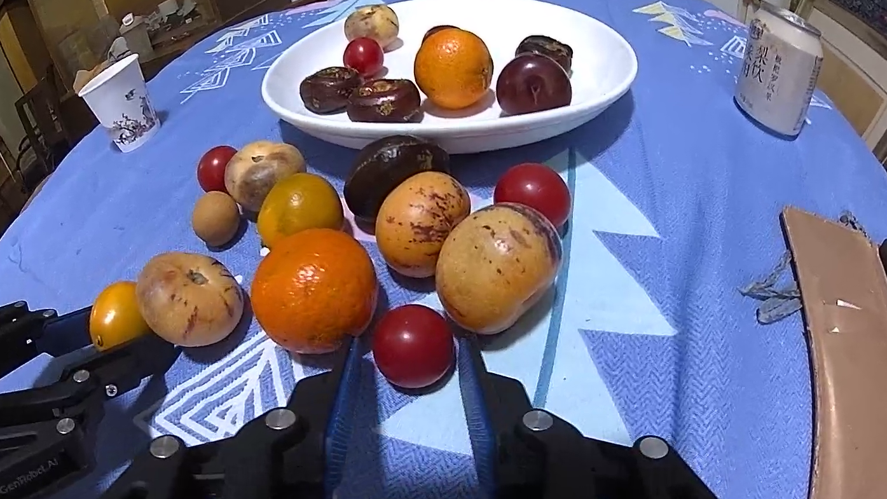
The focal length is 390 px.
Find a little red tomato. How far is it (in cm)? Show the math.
Position in the image: (413, 342)
Opposite edges: (413, 304), (413, 388)
Apparent size = 388 − 304 = 84 px
Real size ≈ 2.7 cm
Distance from the camera = focal length × real size ÷ apparent size = 390 × 2.7 ÷ 84 = 12.5 cm
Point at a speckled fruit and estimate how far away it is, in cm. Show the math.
Position in the image: (424, 208)
Opposite edges: (391, 266), (445, 174)
Apparent size = √((445 − 391)² + (266 − 174)²) = 107 px
Real size ≈ 3.9 cm
Distance from the camera = focal length × real size ÷ apparent size = 390 × 3.9 ÷ 107 = 14.2 cm
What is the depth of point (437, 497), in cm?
10.1
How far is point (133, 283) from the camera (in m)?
0.143
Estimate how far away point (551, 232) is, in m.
0.117
